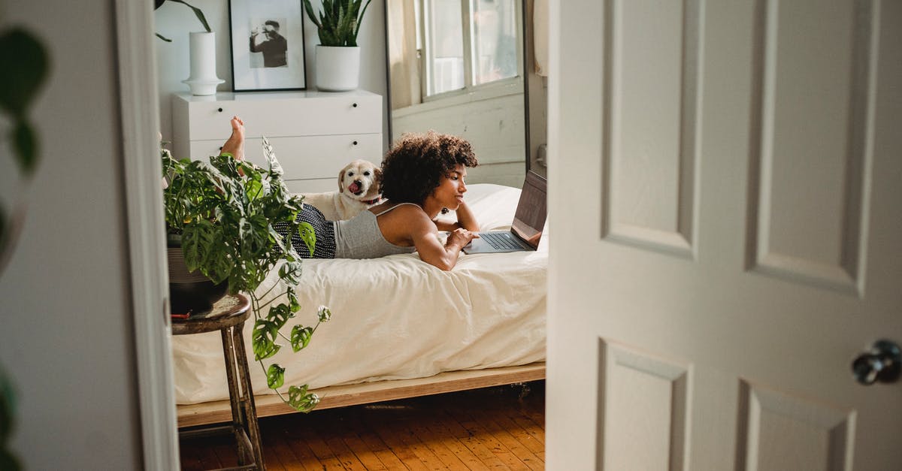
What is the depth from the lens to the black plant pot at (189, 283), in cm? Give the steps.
Edge pixels: (178, 234), (178, 315)
Actual size across the view ≈ 19.5 cm
Apparent size = 315 - 234 = 81 px
Focal length ≈ 860 px
Depth = focal length · actual size / apparent size = 860 · 19.5 / 81 = 207.0 cm
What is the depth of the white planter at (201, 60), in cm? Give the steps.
Edge pixels: (204, 31), (204, 96)
Actual size across the view ≈ 34.4 cm
Apparent size = 96 - 31 = 65 px
Depth = focal length · actual size / apparent size = 860 · 34.4 / 65 = 455.1 cm
